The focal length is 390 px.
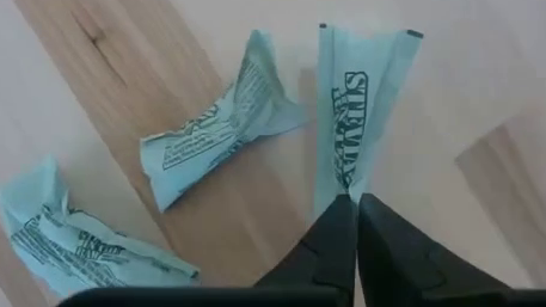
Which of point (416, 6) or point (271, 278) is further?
point (416, 6)

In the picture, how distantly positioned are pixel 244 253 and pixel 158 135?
4.4cm

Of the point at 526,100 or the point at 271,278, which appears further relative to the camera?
the point at 526,100

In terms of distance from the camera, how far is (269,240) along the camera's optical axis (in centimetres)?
12.3

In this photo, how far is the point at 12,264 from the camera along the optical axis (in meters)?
0.121

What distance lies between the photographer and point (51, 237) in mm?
114

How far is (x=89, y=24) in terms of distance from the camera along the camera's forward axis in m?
0.126

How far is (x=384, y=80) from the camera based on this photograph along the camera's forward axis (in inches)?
4.29

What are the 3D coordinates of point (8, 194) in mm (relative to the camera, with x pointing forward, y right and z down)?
(122, -76, 12)

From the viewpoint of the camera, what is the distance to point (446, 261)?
2.58 inches

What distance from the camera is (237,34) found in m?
0.127

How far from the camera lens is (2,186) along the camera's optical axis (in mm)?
123

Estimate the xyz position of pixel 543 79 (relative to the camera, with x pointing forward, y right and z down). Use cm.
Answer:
(12.8, 9.7, -2.7)

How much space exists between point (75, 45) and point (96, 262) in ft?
0.214

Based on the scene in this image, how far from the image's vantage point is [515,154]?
127 millimetres

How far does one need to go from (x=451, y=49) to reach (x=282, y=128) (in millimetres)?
65

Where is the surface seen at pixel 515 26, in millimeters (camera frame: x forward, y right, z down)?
(130, 87, -46)

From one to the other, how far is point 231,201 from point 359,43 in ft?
0.201

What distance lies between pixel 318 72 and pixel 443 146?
51 mm

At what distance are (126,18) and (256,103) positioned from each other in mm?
50
